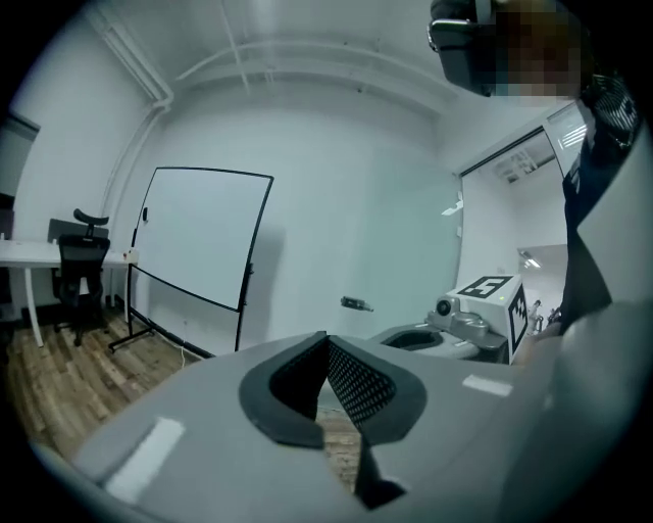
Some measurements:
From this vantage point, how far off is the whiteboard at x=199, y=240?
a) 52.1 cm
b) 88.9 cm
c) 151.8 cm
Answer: b
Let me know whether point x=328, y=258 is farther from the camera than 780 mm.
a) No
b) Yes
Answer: b
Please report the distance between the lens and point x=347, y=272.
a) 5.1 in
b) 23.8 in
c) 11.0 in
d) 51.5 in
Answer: d
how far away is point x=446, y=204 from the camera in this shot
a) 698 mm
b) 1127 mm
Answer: b
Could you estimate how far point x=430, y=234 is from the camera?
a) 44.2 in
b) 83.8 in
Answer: a
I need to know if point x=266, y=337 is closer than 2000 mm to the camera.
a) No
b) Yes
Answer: b
